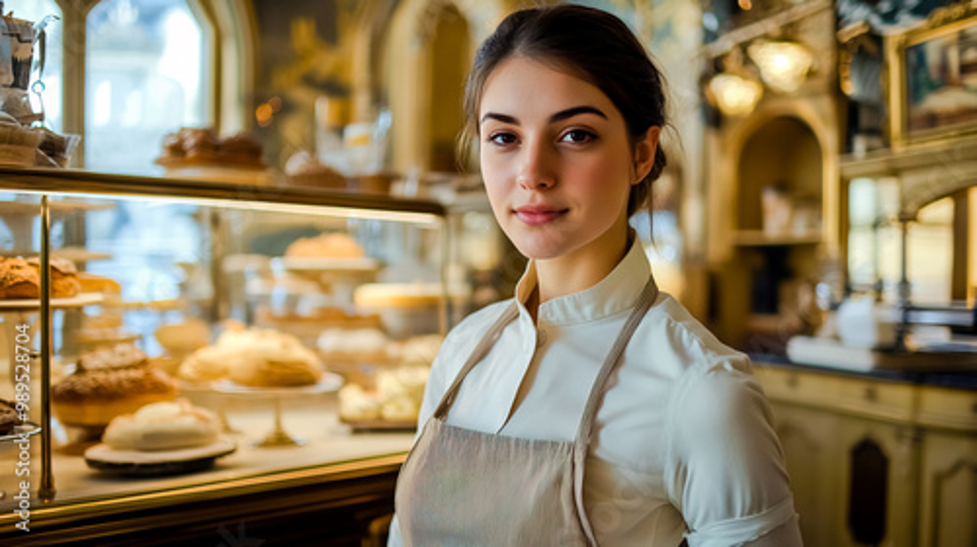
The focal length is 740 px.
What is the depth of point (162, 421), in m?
1.705
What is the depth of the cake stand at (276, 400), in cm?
196.9
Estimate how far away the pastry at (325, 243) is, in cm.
338.6
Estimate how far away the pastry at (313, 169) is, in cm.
229.5
